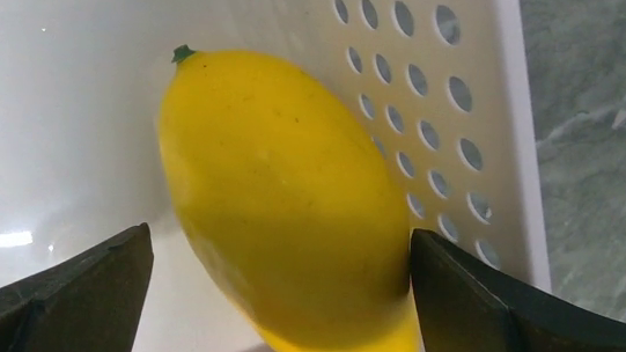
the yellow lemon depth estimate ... 11.6 centimeters.
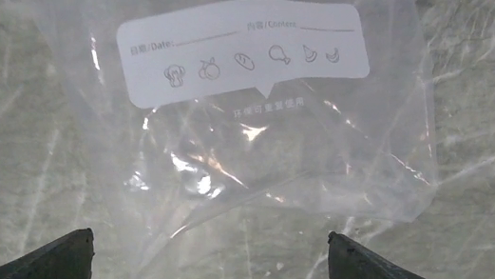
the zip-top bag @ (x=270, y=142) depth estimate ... 30.2 centimeters.
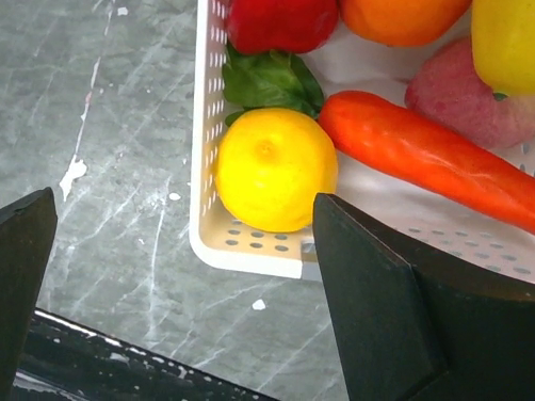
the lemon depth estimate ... 25.7 centimeters.
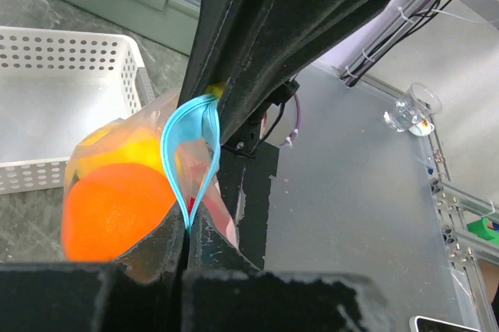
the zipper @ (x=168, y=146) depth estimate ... 11.2 centimeters.
